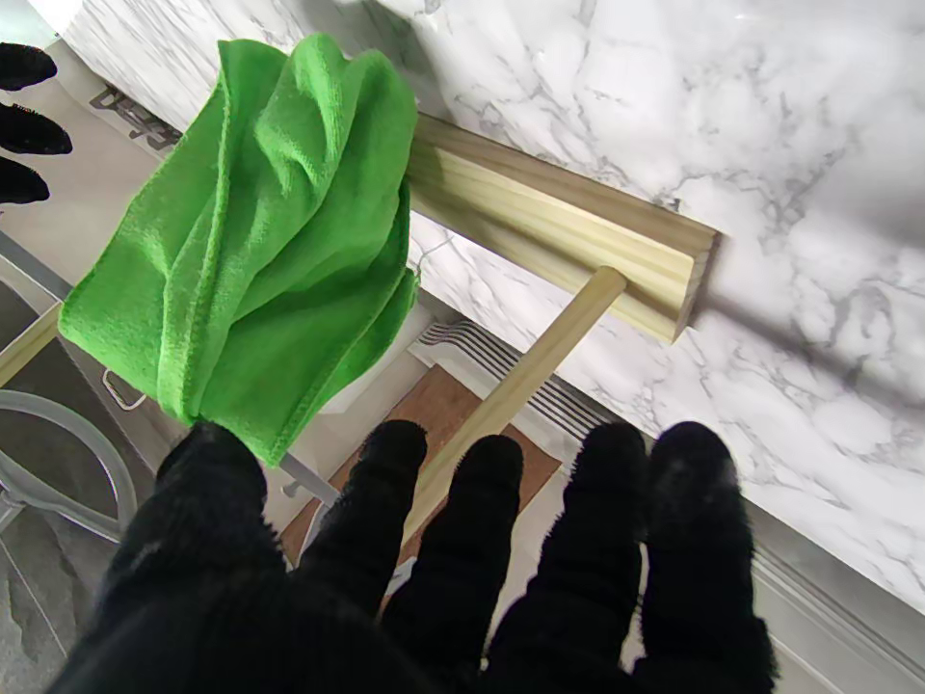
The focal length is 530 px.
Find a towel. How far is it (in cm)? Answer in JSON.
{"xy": [241, 302], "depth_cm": 24.7}
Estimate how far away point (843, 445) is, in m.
0.257
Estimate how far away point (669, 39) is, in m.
0.152
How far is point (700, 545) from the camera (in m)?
0.100
